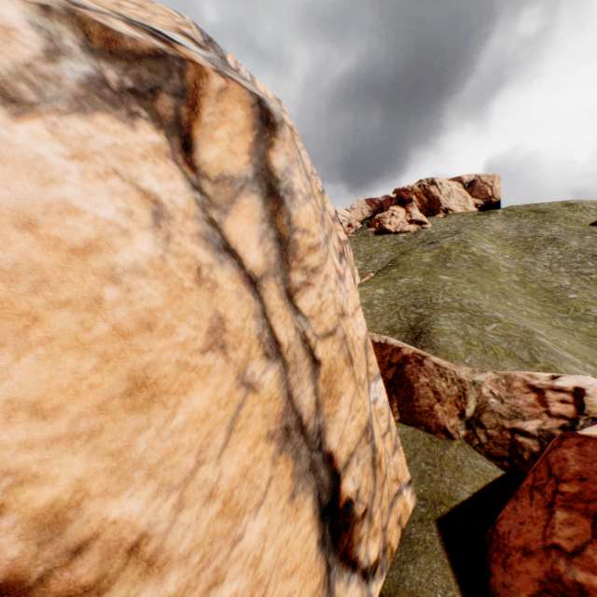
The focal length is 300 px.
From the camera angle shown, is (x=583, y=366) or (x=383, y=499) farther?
(x=583, y=366)

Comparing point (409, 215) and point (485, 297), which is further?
point (409, 215)

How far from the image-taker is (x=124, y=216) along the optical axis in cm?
290

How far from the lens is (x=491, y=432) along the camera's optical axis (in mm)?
11039

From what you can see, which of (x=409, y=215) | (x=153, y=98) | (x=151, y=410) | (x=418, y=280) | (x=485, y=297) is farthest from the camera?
(x=409, y=215)

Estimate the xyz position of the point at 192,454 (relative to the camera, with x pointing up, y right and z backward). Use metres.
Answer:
(-1.68, -1.14, -3.20)

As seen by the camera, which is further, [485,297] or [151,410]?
[485,297]

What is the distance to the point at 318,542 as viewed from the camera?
5.28m

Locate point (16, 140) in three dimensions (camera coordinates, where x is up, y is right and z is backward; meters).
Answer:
(1.22, -2.17, -2.30)

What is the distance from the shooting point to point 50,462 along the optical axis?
7.25 ft

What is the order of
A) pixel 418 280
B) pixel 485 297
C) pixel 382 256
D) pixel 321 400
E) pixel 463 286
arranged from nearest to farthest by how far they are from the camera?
pixel 321 400
pixel 485 297
pixel 463 286
pixel 418 280
pixel 382 256

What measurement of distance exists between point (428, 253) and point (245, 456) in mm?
39525

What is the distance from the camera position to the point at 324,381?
5512 millimetres

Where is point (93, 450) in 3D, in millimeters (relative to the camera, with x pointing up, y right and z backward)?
(-1240, -1675, -2441)

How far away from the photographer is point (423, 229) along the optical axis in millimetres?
68438

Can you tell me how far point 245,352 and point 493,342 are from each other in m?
17.7

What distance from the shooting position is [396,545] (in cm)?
865

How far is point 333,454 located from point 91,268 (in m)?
5.21

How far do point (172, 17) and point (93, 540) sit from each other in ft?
27.0

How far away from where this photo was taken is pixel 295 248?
521cm

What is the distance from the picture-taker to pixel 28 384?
211 centimetres

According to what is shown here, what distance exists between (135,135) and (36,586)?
3.99m

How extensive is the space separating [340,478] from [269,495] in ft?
7.75
